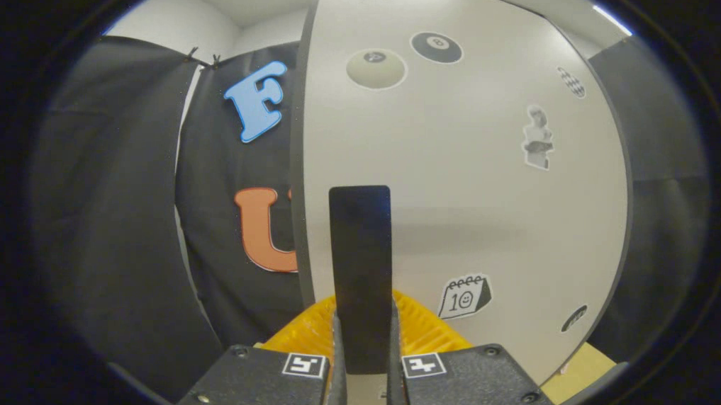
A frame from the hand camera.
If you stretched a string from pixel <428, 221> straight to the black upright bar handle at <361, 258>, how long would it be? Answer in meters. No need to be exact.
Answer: 0.06m
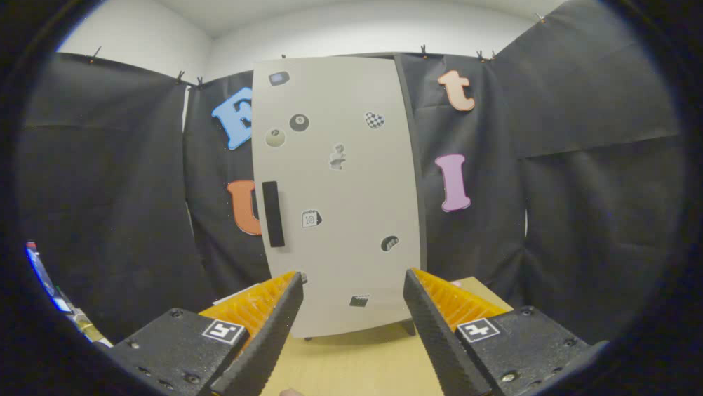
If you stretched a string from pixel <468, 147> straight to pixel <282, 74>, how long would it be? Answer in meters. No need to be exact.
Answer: 0.96m
